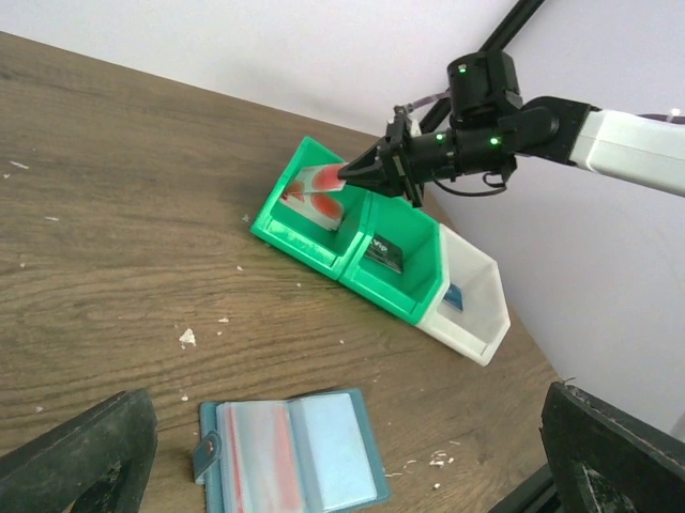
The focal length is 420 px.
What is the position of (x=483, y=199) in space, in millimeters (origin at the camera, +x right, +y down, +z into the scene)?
(292, -130, 895)

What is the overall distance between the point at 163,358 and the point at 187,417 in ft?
0.18

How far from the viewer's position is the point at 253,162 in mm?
621

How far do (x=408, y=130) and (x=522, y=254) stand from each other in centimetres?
45.4

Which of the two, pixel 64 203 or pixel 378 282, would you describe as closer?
pixel 64 203

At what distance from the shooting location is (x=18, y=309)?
321mm

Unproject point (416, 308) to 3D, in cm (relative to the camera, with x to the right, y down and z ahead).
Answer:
(8.9, 6.1, 53.6)

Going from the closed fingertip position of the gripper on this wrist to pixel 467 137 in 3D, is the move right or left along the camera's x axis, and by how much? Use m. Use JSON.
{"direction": "right", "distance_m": 0.132}

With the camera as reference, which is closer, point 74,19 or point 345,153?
point 74,19

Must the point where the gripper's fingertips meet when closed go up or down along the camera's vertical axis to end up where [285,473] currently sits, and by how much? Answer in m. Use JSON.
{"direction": "down", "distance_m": 0.139}

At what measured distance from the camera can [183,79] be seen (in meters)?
0.66

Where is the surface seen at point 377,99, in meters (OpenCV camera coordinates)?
(0.064, -0.335, 0.874)

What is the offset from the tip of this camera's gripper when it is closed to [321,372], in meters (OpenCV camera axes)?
(-0.027, 0.084, 0.350)

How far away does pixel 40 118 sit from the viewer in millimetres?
452

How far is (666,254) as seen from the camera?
0.66 metres

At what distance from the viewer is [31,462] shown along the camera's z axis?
0.06 metres

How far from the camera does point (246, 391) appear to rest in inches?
15.09

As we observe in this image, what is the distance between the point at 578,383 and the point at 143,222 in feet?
2.48

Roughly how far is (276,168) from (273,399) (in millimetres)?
374

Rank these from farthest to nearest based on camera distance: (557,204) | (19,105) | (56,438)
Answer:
1. (557,204)
2. (19,105)
3. (56,438)

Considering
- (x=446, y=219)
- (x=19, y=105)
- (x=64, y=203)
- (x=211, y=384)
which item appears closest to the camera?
(x=211, y=384)

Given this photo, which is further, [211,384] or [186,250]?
[186,250]

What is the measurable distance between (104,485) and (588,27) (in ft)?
3.10

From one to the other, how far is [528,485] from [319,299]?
34.4 cm

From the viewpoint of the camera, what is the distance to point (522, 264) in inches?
32.76

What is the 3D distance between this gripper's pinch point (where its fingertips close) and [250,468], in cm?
27.5

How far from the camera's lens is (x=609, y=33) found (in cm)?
72.0
